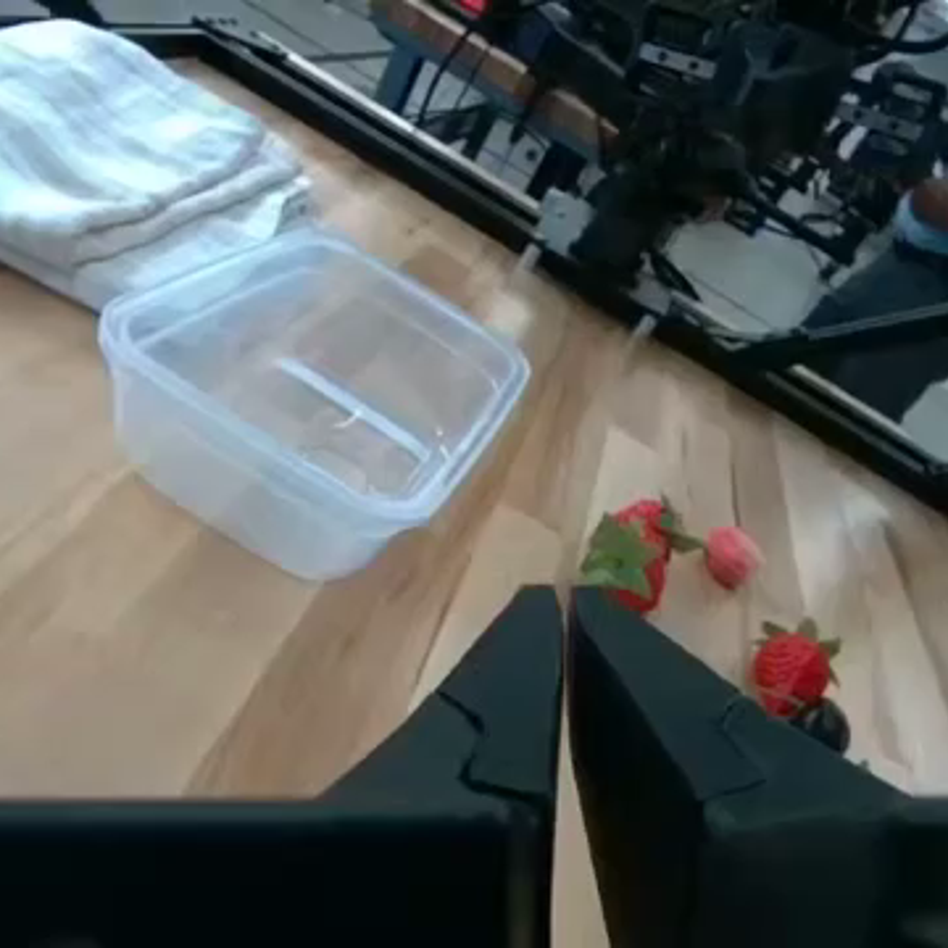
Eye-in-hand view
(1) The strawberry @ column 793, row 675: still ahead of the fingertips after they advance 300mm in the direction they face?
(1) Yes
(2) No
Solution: (2) No
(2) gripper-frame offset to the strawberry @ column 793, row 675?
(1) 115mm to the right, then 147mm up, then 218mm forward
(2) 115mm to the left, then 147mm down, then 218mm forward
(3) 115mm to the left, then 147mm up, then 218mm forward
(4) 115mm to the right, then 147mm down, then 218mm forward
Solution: (4) 115mm to the right, then 147mm down, then 218mm forward
